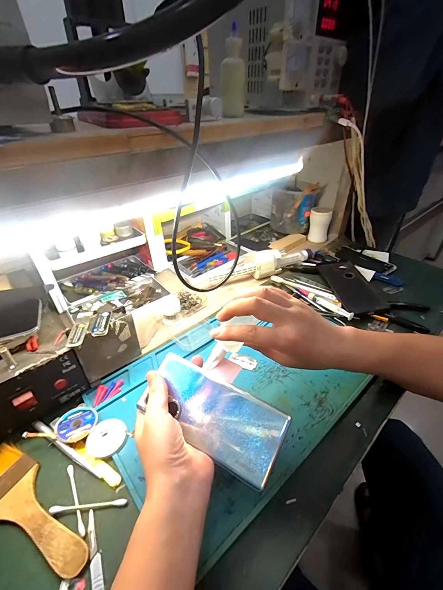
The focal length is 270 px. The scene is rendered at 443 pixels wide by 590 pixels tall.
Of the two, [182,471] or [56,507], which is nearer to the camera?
[182,471]

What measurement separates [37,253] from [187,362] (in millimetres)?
326

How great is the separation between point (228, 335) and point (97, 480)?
20.3 centimetres

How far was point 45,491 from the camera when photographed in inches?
11.06

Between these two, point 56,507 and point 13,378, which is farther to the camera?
point 13,378

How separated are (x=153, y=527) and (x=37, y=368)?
20.8 centimetres

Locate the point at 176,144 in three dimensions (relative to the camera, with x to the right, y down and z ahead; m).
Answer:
(-0.050, -0.166, 0.304)

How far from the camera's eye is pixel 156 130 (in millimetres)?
290

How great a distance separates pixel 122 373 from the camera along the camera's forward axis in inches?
15.59

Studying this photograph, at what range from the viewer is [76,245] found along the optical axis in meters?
0.509

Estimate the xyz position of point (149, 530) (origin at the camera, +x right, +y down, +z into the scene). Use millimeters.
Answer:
(-54, 178, 208)

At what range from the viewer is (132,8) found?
46.71 inches

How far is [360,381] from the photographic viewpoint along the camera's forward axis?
0.368m

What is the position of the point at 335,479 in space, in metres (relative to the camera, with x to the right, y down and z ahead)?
(0.120, 0.194, 0.286)

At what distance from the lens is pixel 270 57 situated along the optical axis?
42.7 cm

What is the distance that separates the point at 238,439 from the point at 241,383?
0.109 m

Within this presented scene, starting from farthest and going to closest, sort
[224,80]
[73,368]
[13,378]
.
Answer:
[224,80]
[73,368]
[13,378]

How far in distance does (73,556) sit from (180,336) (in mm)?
272

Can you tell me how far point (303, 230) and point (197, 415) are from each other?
59.0 cm

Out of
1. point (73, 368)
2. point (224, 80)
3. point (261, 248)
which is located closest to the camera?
point (73, 368)

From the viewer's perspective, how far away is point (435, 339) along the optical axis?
35.3 centimetres

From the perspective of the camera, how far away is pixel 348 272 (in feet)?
1.863
